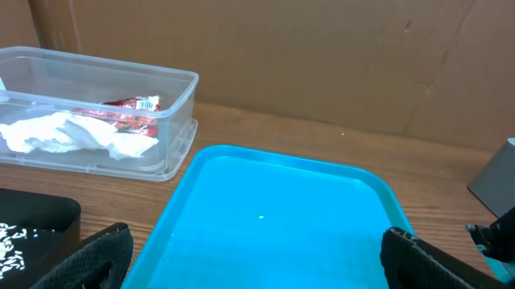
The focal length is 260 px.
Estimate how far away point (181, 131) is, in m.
0.405
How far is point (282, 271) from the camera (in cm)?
26.7
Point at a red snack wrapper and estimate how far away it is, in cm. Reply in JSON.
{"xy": [137, 124], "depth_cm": 32.1}
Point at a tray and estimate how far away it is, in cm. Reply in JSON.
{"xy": [276, 220], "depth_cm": 32.7}
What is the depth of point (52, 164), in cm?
34.7
